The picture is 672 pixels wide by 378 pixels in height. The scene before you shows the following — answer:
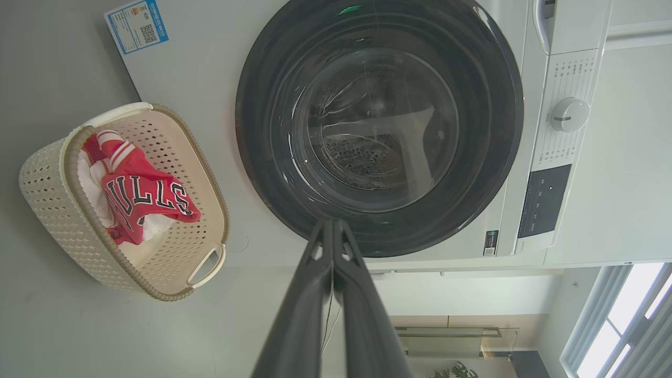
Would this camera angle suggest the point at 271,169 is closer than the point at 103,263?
No

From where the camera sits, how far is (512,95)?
0.335 metres

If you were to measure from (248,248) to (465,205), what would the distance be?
47.0cm

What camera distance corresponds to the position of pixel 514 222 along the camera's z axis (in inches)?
17.06

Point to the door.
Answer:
[378, 126]

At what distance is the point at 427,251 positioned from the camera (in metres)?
0.481

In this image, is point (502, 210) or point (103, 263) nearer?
point (103, 263)

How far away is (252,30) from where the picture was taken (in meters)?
0.382

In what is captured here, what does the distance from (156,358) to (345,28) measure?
68.1cm

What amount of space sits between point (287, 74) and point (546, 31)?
34.6cm

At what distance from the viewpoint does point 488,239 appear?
17.95 inches

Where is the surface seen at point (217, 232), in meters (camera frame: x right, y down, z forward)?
(-0.222, 0.088, 0.488)

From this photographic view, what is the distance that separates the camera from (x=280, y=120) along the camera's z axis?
1.409 feet

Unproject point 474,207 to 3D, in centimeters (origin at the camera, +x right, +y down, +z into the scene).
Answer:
(21.6, 3.3, 40.3)

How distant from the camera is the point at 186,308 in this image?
1.924 ft

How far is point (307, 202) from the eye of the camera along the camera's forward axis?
0.475m

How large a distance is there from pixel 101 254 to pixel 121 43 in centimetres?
35.4
